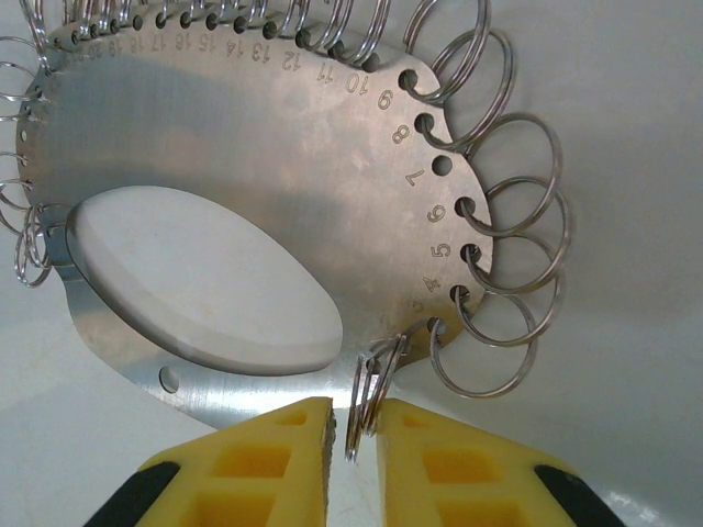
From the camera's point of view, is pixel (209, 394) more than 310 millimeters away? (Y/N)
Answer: N.
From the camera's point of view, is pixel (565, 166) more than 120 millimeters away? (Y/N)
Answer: N.
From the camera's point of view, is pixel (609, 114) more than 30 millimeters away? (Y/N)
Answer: Y.
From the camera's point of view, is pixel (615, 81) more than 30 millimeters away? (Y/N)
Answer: Y.
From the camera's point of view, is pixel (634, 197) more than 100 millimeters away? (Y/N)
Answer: N.
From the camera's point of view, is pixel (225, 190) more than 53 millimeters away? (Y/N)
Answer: Y.
